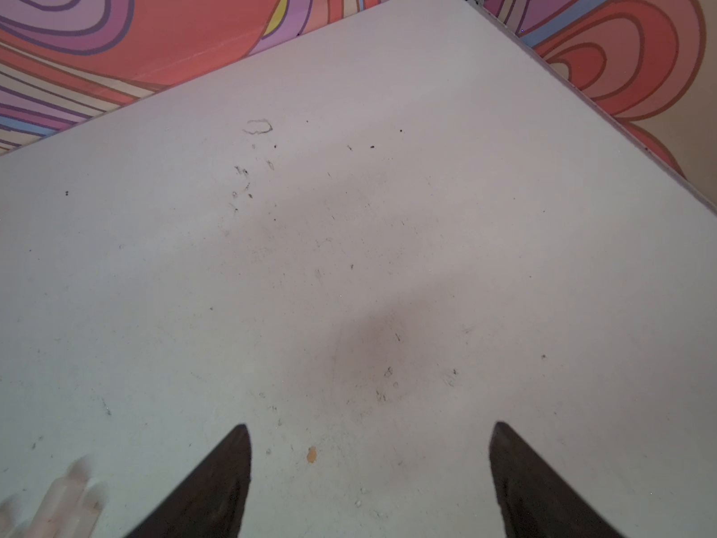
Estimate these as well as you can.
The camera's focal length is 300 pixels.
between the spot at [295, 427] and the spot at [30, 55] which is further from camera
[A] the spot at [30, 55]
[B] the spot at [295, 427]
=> [A] the spot at [30, 55]
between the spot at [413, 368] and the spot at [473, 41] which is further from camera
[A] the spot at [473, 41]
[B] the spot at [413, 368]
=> [A] the spot at [473, 41]
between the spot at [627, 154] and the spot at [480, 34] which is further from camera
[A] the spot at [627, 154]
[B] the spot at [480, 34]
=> [B] the spot at [480, 34]
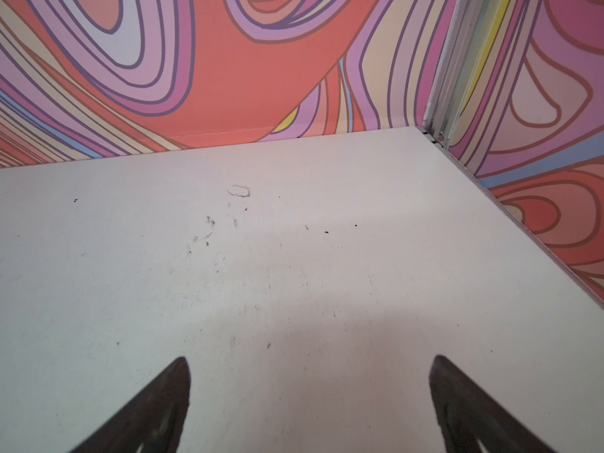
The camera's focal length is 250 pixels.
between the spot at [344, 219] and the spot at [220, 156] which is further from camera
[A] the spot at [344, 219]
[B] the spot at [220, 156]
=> [B] the spot at [220, 156]
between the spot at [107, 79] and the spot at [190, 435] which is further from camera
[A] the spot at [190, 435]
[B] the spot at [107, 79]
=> [B] the spot at [107, 79]
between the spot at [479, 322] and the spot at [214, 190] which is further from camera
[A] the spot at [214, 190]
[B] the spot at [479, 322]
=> [A] the spot at [214, 190]
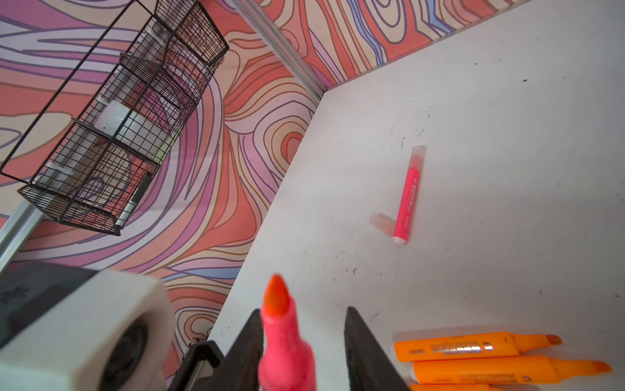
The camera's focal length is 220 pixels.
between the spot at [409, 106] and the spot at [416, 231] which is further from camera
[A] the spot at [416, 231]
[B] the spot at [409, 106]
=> [B] the spot at [409, 106]
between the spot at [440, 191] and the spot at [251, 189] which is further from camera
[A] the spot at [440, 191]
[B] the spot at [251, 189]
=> [B] the spot at [251, 189]
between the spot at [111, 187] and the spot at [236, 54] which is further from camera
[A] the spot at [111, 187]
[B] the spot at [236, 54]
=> [B] the spot at [236, 54]
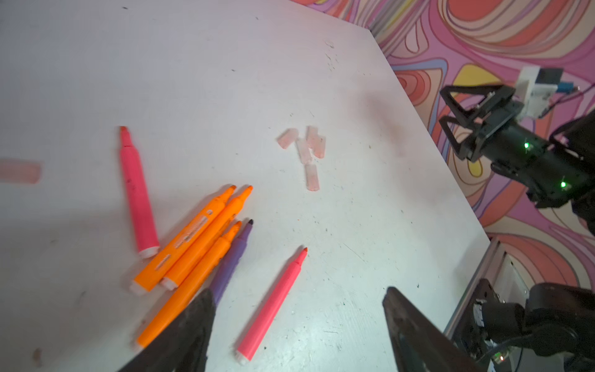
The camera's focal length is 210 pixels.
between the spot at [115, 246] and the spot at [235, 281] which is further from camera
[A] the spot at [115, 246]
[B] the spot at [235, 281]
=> [B] the spot at [235, 281]
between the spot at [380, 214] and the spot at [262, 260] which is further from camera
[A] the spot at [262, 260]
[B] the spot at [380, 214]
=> [B] the spot at [380, 214]
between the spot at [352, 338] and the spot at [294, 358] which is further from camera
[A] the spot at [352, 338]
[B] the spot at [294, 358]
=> [A] the spot at [352, 338]
